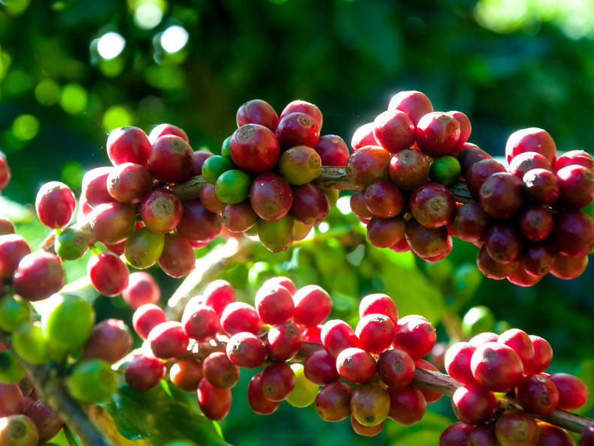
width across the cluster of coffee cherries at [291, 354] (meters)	0.040
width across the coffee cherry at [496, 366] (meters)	0.015
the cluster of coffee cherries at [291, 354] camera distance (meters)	0.314
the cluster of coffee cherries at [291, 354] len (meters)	0.092
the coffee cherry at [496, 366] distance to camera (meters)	0.282
